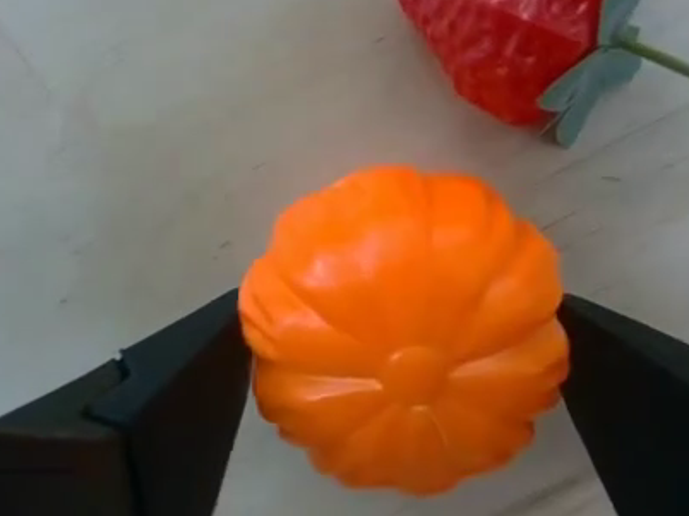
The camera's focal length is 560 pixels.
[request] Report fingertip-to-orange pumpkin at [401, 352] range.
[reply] Roughly 33 millimetres.
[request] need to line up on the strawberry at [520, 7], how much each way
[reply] Right 13 millimetres; up 56 millimetres.
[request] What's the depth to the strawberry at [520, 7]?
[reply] Roughly 75 millimetres.
